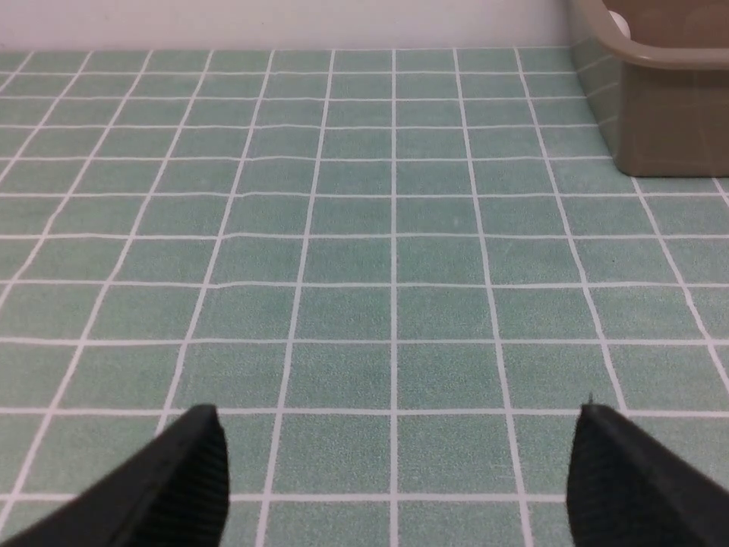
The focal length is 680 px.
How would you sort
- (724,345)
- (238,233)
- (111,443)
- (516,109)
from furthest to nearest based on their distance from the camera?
1. (516,109)
2. (238,233)
3. (724,345)
4. (111,443)

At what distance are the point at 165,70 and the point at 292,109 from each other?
11.6 centimetres

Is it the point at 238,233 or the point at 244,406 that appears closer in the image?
the point at 244,406

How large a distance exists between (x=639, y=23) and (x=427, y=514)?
16.85 inches

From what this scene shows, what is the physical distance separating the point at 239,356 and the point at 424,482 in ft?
0.341

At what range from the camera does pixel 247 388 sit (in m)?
0.302

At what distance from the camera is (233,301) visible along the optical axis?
34.2cm

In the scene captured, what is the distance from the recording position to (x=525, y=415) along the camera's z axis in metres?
0.289

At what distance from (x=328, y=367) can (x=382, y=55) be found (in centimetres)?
32.0

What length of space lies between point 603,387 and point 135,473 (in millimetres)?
249

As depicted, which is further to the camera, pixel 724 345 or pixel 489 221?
pixel 489 221

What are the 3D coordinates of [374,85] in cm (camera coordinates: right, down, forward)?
(0.8, -13.9, 50.7)

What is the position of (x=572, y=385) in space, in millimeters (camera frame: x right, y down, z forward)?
(92, 50, 300)

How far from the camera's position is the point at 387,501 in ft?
0.855

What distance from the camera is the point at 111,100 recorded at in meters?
0.492

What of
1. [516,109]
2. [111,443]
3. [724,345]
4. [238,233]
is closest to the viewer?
[111,443]

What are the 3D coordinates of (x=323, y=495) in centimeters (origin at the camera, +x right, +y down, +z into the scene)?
(-1.6, 8.5, 26.3)

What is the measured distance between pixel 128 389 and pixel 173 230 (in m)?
0.110

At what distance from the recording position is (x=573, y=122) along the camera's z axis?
0.464 metres

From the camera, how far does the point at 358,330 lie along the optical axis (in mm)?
327

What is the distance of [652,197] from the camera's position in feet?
1.314

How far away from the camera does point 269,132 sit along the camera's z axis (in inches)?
18.09

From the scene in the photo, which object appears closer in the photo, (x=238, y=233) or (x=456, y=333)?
(x=456, y=333)
